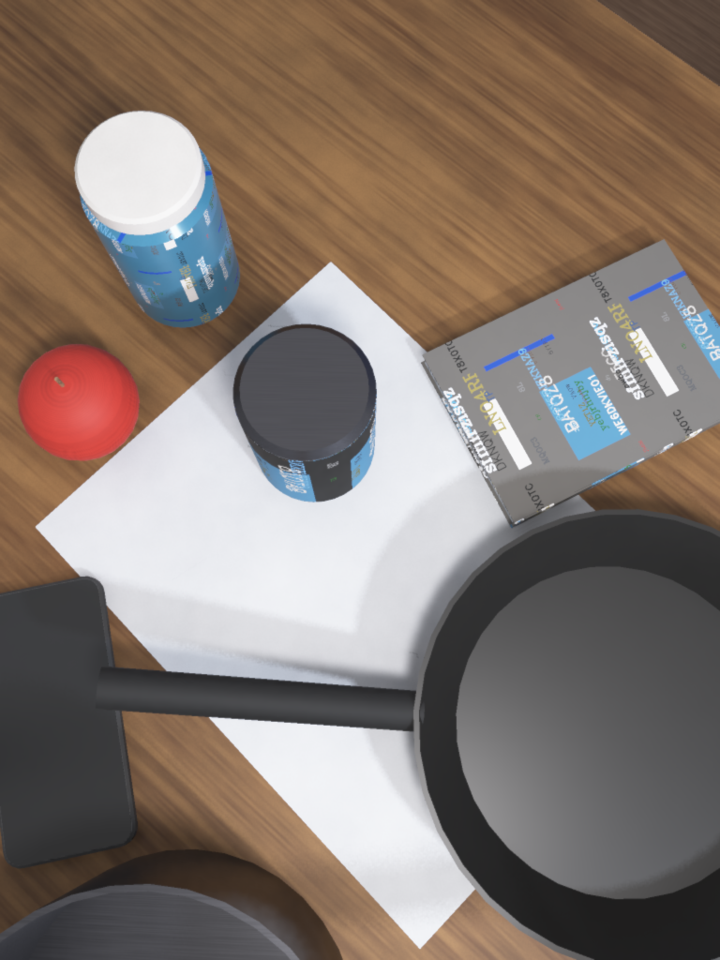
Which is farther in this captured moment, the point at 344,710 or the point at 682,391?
the point at 682,391

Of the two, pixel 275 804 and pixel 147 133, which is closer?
pixel 147 133

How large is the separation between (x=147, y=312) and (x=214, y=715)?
25.8 centimetres

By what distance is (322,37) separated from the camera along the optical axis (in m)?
0.642

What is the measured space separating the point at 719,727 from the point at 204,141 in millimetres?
497

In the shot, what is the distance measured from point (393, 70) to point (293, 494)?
0.312 m

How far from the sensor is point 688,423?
1.838 feet

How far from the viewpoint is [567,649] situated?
540mm

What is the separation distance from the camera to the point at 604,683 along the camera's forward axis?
535mm

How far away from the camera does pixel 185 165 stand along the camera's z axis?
0.468 m

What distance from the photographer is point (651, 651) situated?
1.769 feet

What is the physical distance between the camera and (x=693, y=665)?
537mm

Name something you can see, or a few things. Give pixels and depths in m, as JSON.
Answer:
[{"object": "jar", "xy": [158, 217], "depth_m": 0.463}, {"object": "phone", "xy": [59, 727], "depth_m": 0.527}]

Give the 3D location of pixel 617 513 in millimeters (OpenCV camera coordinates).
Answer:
(145, 19, 517)

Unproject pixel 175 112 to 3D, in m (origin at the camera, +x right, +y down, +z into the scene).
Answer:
(-0.127, -0.253, 0.629)

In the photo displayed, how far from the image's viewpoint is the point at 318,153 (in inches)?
24.44

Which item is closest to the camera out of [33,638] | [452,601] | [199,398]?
[452,601]

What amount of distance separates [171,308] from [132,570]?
0.528ft
